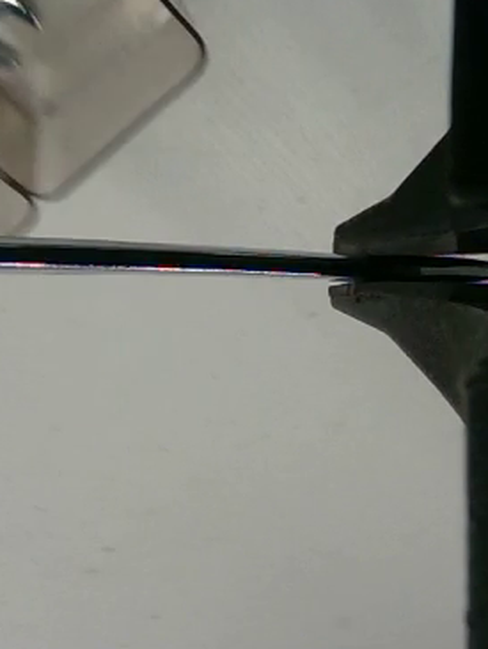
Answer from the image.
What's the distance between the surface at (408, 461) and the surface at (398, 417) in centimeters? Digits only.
5.3
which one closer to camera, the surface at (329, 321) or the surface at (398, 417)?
surface at (329, 321)
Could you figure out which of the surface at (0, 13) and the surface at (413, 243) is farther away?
surface at (0, 13)
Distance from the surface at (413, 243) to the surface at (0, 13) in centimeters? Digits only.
20.9
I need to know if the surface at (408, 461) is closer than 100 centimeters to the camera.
yes
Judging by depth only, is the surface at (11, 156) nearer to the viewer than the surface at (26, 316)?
yes
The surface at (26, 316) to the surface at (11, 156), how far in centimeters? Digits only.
8.8
